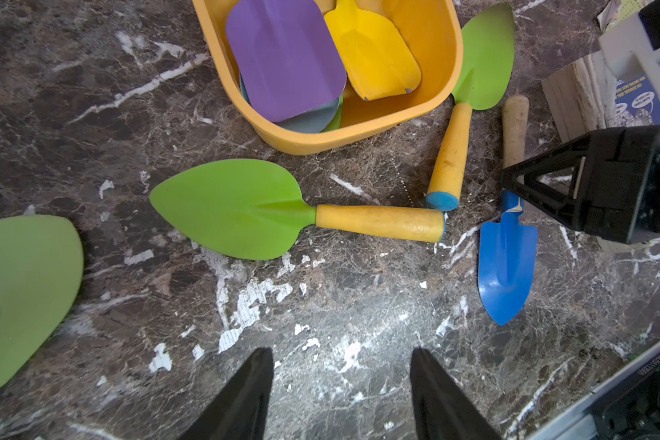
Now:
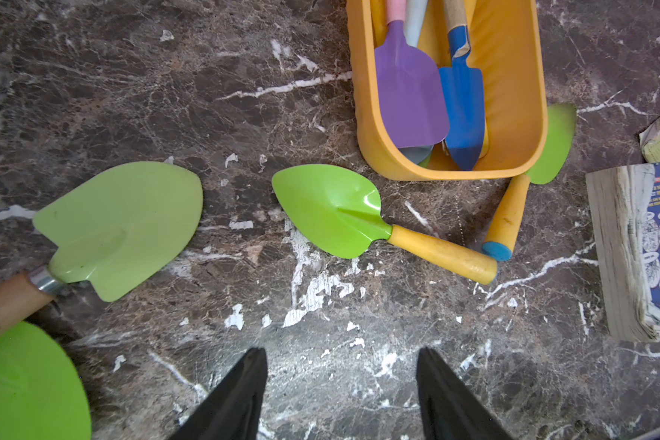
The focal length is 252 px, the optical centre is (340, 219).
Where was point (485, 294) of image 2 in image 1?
[448, 249]
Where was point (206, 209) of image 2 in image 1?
[91, 252]
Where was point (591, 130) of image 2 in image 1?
[538, 28]
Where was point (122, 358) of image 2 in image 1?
out of view
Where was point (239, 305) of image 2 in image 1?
[162, 345]
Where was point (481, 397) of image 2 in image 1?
[467, 359]
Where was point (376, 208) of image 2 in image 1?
[295, 192]
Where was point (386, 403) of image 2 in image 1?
[360, 396]
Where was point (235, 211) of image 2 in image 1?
[127, 244]
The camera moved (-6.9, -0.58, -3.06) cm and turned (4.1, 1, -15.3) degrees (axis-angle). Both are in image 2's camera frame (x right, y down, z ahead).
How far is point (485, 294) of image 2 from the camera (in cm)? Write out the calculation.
Same point in image 1: (448, 249)
Lens distortion: small
Without the rotation = (448, 249) rotated by (-4.1, -1, 15.3) degrees = (430, 294)
Shift in x = 430 - 485 = -55 px
Pixels from centre = 430 - 340 = 90 px
Depth = (focal length · move right - pixels from centre · move ahead) / shift = (252 · (-6.9) - 90 · (-3.06)) / (-55) = (-1738.8 - (-275.4)) / (-55) = -1463.4 / (-55) = 26.6 cm
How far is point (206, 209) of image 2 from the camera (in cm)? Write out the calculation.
Same point in image 1: (91, 252)
Lens distortion: small
Without the rotation = (91, 252) rotated by (-4.1, -1, 15.3) degrees = (79, 202)
Shift in x = 79 - 206 = -127 px
Pixels from centre = 79 - 340 = -261 px
Depth = (focal length · move right - pixels from centre · move ahead) / shift = (252 · (-6.9) - (-261) · (-3.06)) / (-127) = (-1738.8 - 798.66) / (-127) = -2537.46 / (-127) = 20.0 cm
